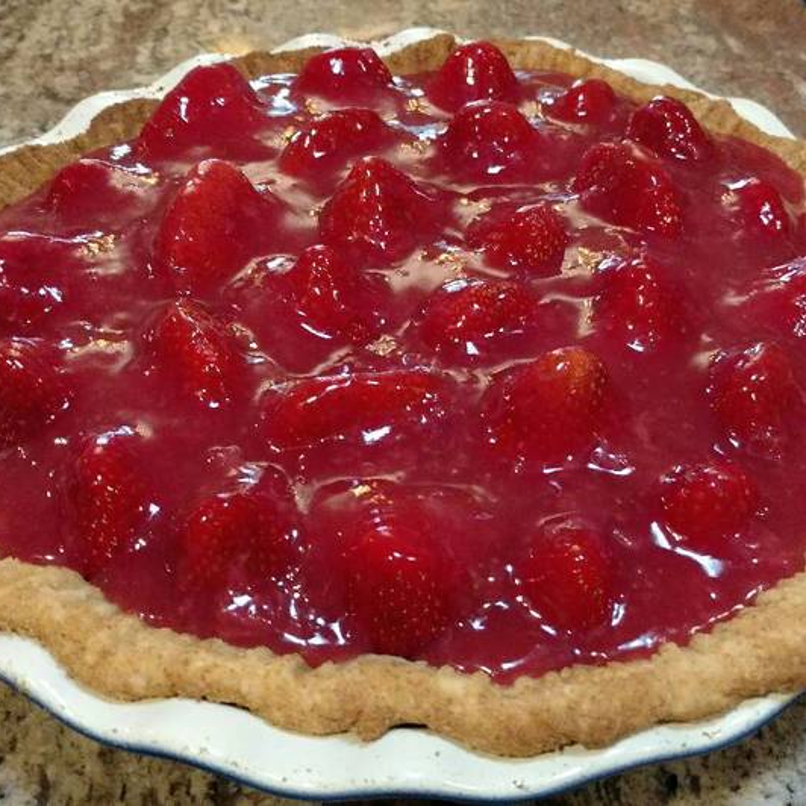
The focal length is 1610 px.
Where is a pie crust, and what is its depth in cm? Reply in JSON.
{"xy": [406, 687], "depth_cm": 34.9}
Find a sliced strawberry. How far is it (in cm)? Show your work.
Position in the image: (355, 408)
Opposite edges: (265, 423), (443, 394)
Span in the image = sqrt((443 - 265)**2 + (423 - 394)**2) = 180 px
Physical span ~ 4.4 cm
Depth = focal length * physical span / span in the image = 1610 * 4.4 / 180 = 39.4 cm
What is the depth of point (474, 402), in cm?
40.5
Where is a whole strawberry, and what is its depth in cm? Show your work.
Position in the image: (106, 497)
Opposite edges: (97, 571), (115, 429)
Span in the image = sqrt((115 - 97)**2 + (571 - 429)**2) = 143 px
Physical span ~ 3.4 cm
Depth = focal length * physical span / span in the image = 1610 * 3.4 / 143 = 38.3 cm
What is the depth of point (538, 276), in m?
0.443
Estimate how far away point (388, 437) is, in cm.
39.5
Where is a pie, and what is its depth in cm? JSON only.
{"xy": [415, 399], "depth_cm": 39.8}
